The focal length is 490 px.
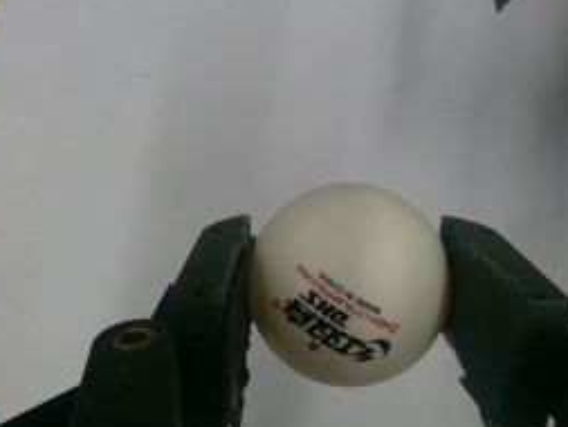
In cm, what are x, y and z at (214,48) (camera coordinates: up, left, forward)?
(10.0, 4.2, 30.1)

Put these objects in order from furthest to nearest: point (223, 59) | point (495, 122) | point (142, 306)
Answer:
point (223, 59) > point (142, 306) > point (495, 122)

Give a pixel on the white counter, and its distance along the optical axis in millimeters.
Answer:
(165, 91), 303 millimeters

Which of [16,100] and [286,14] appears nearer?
[286,14]

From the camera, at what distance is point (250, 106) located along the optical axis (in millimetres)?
287

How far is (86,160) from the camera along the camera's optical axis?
0.306m

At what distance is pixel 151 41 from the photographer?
0.313 meters

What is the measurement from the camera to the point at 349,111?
272 mm

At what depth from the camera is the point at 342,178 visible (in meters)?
0.265

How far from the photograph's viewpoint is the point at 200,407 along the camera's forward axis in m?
0.073

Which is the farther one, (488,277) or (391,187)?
(391,187)

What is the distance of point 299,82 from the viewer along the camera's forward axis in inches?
11.14

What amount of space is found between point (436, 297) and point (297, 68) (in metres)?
0.229

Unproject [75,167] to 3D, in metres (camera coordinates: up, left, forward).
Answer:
(0.028, 0.129, 0.307)

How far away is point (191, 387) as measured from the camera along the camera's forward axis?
7.2 cm

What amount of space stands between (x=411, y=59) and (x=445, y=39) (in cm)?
2.1

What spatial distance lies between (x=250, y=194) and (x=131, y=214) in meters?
0.073

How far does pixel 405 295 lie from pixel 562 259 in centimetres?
19.5
